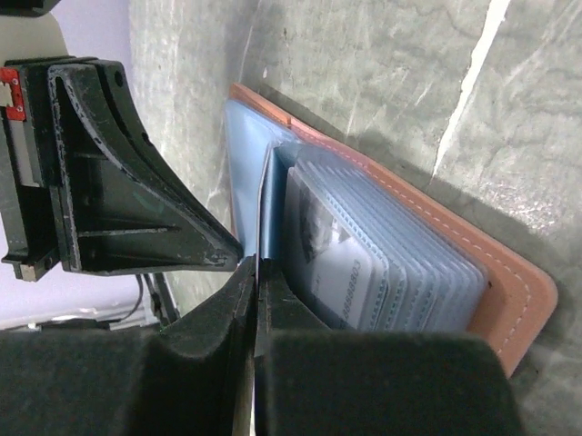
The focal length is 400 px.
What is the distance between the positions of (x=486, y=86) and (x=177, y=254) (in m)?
0.166

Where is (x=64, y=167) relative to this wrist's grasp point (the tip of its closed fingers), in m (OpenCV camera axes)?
(-0.090, -0.041, 0.023)

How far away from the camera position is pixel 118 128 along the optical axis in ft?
0.622

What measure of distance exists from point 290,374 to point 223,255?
17.9 cm

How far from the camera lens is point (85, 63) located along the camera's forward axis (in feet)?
0.585

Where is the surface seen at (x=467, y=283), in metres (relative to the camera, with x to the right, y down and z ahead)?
(0.037, 0.014, 0.084)

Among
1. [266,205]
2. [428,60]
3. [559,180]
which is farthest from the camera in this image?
[266,205]

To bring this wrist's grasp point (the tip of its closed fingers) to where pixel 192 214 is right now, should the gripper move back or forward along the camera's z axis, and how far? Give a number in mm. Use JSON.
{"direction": "forward", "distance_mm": 48}

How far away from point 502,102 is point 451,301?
0.042 m

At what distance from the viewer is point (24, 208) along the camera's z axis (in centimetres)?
17.1

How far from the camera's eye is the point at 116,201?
0.631ft

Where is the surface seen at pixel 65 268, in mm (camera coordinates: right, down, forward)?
(-114, 25, 194)

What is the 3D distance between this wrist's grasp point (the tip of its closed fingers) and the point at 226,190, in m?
0.100

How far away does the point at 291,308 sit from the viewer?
93mm

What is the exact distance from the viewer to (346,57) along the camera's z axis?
121 mm

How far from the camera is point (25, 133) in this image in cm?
15.7

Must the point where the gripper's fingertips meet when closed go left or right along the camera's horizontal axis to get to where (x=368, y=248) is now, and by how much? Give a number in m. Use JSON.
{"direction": "right", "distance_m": 0.029}

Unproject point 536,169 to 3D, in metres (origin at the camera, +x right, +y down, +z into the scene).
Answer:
(0.047, -0.009, 0.077)

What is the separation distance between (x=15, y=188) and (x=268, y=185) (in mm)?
115

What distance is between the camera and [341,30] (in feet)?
0.400

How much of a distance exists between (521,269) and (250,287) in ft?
0.212

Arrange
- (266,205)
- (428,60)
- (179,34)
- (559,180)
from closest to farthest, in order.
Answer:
1. (559,180)
2. (428,60)
3. (266,205)
4. (179,34)

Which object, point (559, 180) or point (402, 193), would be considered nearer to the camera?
point (559, 180)

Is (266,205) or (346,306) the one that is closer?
(346,306)

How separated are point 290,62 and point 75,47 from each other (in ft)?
1.503

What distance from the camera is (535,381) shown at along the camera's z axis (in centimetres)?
8.3
